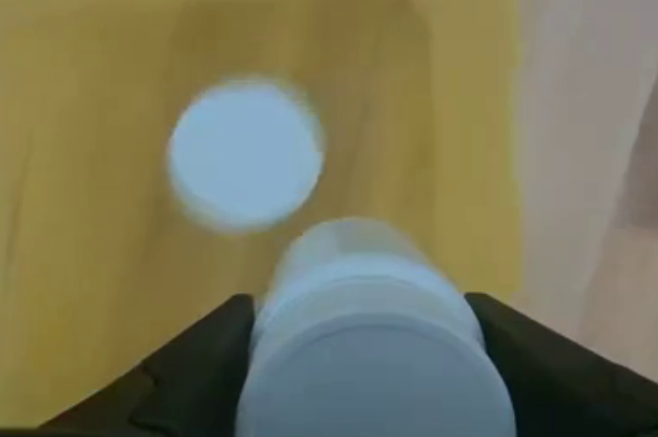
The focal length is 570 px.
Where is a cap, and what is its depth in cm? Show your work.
Pixel: (375, 408)
Edges: (249, 374), (497, 374)
Size in pixels = 497 - 249 = 248 px
True size ≈ 3.2 cm
Depth = focal length * true size / size in pixels = 570 * 3.2 / 248 = 7.4 cm
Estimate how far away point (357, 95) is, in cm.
20.8
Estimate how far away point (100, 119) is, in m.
0.21
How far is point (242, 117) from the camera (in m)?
0.14
